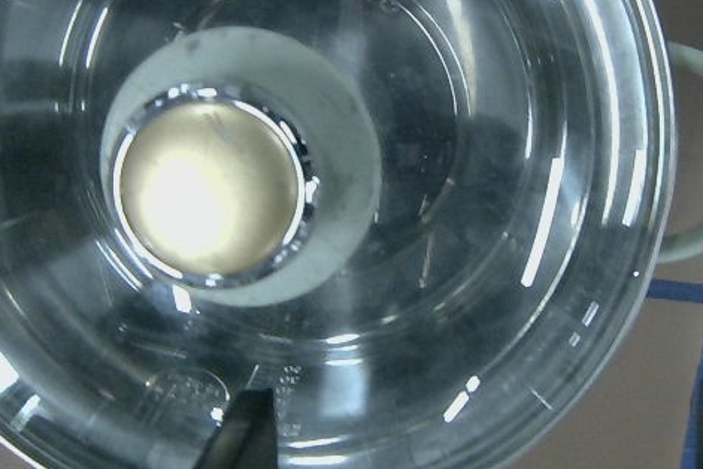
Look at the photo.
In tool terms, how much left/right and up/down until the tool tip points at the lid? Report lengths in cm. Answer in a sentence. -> That's 4.0 centimeters left and 6.2 centimeters up.
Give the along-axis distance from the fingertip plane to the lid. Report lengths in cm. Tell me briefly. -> Estimated 1.2 centimeters.
